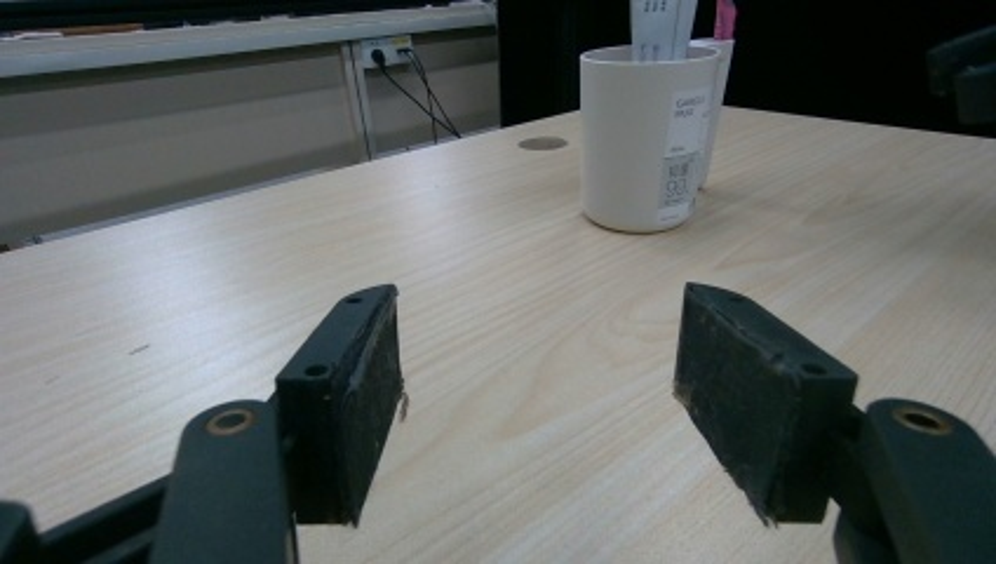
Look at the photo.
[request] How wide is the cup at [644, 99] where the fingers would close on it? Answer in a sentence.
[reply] The real-world width of the cup at [644, 99] is close to 68 mm.
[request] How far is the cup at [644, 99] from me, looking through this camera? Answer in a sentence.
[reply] In this image, the depth of the cup at [644, 99] is roughly 263 mm.
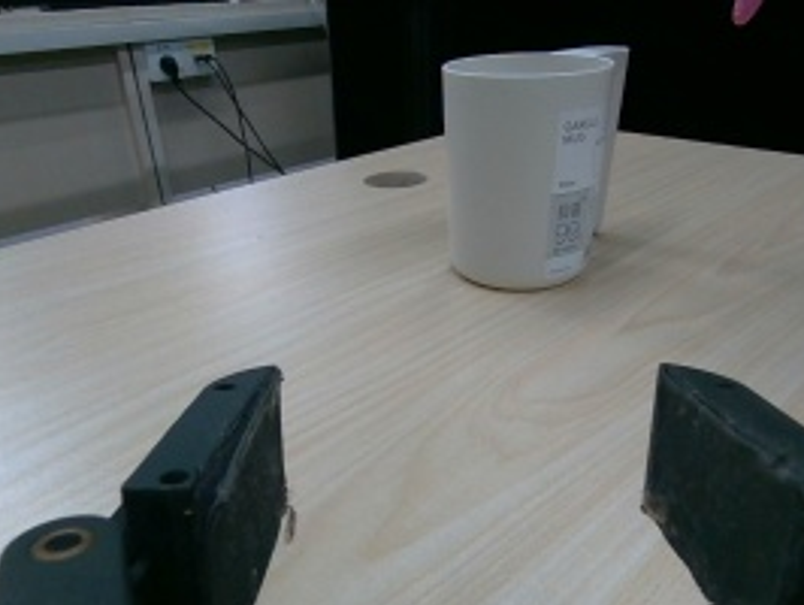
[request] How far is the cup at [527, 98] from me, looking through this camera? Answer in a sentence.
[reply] In this image, the depth of the cup at [527, 98] is roughly 263 mm.
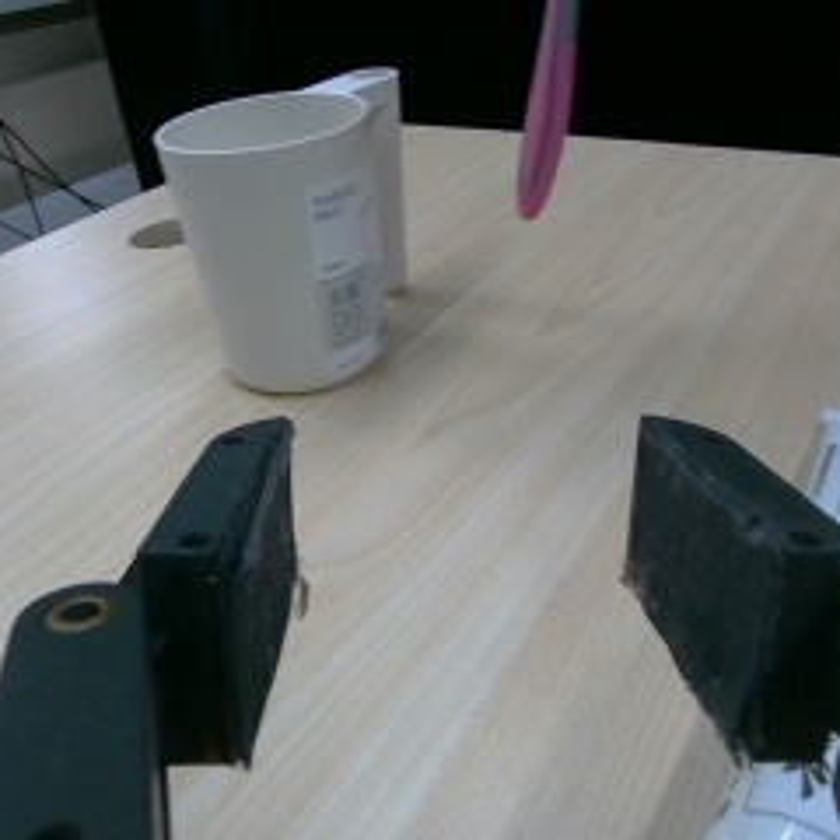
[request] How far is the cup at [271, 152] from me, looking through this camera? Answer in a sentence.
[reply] In this image, the depth of the cup at [271, 152] is roughly 238 mm.
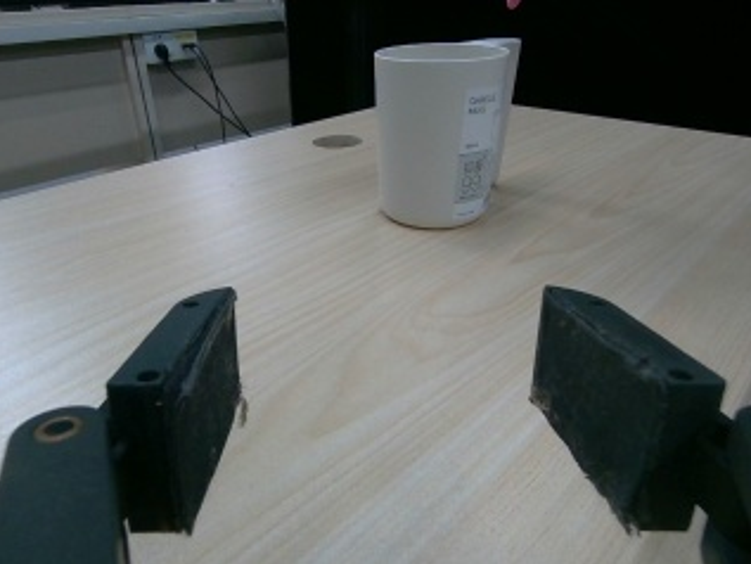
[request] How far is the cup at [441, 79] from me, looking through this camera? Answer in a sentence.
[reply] In this image, the depth of the cup at [441, 79] is roughly 263 mm.
